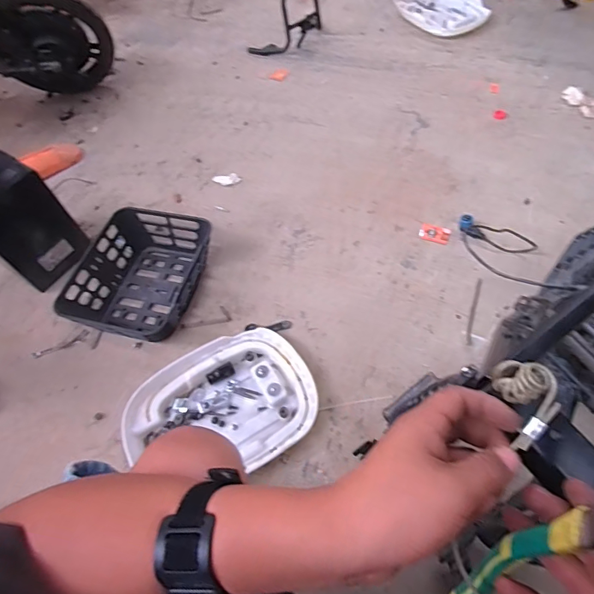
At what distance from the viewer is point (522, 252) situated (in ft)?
3.319

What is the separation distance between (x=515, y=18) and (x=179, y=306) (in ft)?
6.277

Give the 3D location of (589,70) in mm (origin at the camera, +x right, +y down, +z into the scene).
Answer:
(1006, -780, 1440)

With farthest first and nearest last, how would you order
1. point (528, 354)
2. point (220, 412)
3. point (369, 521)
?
point (220, 412)
point (528, 354)
point (369, 521)

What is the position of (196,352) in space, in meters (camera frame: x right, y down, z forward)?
(-0.213, 0.117, 0.884)

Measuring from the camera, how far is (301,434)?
786mm

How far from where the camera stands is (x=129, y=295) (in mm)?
1051

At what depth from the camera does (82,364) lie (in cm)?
93.0

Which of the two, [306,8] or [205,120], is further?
[306,8]

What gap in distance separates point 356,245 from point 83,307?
0.672 metres

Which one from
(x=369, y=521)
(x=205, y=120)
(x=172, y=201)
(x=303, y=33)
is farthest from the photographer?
(x=303, y=33)

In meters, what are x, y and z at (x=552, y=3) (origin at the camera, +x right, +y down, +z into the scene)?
(1.109, -1.278, 1.819)

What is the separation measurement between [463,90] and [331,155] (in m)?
0.577

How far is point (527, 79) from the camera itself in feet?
4.817

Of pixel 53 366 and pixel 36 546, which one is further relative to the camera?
pixel 53 366

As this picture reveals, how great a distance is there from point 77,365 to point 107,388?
0.339 feet

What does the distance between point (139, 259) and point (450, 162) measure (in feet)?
3.044

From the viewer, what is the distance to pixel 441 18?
173.3 centimetres

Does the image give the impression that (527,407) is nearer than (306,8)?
Yes

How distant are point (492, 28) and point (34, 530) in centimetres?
219.7

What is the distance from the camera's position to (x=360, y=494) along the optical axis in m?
0.228

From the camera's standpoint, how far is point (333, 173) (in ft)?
4.045

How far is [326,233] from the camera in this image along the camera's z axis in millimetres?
1108
